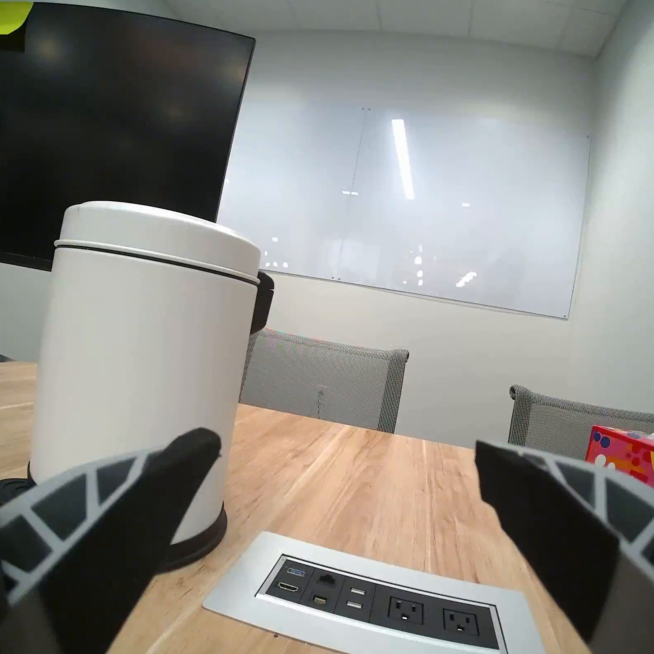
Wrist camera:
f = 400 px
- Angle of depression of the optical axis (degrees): 1
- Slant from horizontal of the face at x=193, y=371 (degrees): 87
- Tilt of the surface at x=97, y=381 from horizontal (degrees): 89
